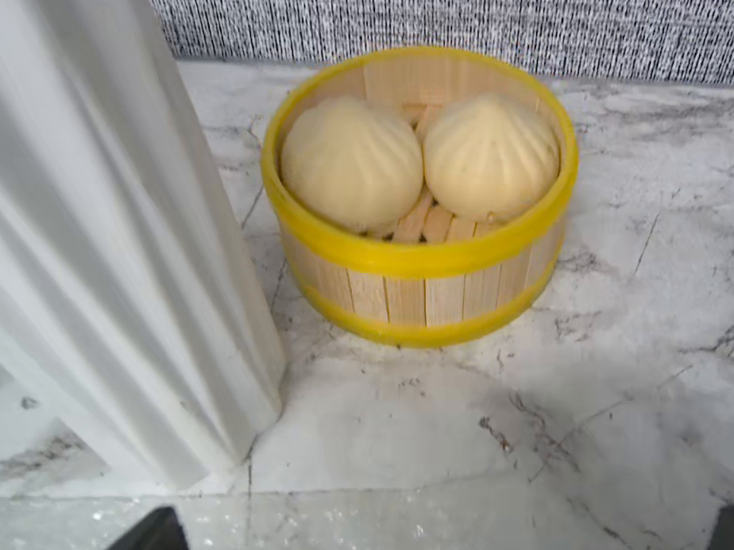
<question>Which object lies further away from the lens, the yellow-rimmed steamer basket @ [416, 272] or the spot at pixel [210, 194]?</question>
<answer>The yellow-rimmed steamer basket @ [416, 272]</answer>
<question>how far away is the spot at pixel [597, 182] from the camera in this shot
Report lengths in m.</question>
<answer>Roughly 0.323 m</answer>
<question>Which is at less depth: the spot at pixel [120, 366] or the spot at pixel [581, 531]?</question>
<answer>The spot at pixel [120, 366]</answer>
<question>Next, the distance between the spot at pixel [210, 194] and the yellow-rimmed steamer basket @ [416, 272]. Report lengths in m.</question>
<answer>Roughly 0.090 m</answer>
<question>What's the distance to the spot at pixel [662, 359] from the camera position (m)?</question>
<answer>Roughly 0.245 m</answer>
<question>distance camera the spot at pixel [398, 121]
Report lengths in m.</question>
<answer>Roughly 0.268 m</answer>
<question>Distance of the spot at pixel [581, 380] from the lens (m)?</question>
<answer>Roughly 0.244 m</answer>
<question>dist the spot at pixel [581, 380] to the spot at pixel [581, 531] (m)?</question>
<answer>Roughly 0.063 m</answer>
